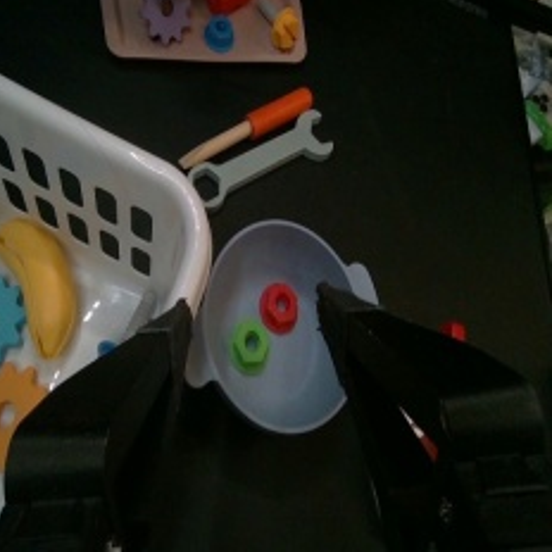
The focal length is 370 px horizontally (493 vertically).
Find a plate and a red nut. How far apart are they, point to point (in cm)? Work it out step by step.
Plate: at (293, 384), depth ≈ 30.2 cm
Red nut: at (279, 305), depth ≈ 31.6 cm
Gap across the image ≈ 4.7 cm
Depth gap = 31.6 − 30.2 = 1.4 cm
Straight-line distance = √(gap across the image² + depth gap²) = √(4.7² + 1.4²) = 4.9 cm
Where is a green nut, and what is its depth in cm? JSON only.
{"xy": [251, 346], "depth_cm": 30.1}
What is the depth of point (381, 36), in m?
0.466
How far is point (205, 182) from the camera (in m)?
0.353
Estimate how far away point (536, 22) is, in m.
0.535
